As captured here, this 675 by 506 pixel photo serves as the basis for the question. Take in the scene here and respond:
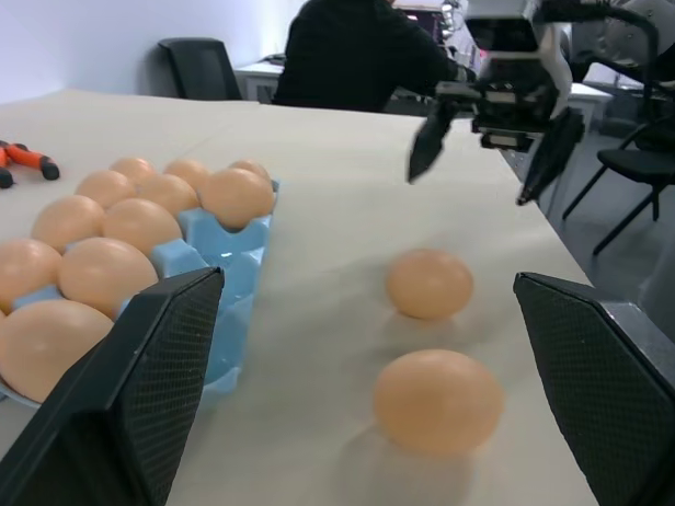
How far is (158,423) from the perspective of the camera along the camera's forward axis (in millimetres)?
67

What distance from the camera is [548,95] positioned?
27.4cm

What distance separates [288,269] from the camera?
30.3cm

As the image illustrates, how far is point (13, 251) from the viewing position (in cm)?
19.9

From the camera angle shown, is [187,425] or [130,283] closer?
[187,425]

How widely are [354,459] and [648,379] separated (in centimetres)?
13.4

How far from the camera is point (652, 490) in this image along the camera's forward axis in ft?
0.197

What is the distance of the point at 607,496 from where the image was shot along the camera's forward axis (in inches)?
2.68

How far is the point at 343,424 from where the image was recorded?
186mm

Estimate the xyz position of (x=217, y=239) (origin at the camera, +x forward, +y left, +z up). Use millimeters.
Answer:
(266, 74, 8)

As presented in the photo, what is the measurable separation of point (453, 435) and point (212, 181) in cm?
21.7

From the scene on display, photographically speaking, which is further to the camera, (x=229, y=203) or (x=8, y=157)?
(x=8, y=157)

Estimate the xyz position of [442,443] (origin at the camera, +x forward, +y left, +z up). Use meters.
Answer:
(0.154, -0.037, -0.068)

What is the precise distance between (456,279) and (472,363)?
7.2cm

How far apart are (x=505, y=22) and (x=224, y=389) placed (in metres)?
0.240

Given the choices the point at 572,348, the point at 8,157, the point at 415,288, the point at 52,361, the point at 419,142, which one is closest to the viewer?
the point at 572,348

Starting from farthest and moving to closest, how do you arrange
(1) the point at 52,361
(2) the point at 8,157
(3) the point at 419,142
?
1. (2) the point at 8,157
2. (3) the point at 419,142
3. (1) the point at 52,361

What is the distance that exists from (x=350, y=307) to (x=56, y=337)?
0.503 feet

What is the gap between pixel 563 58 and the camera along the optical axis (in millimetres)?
277

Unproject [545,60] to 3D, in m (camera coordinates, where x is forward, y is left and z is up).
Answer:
(0.267, -0.129, 0.120)

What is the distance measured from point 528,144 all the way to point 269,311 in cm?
21.0

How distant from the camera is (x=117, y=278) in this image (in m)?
0.197
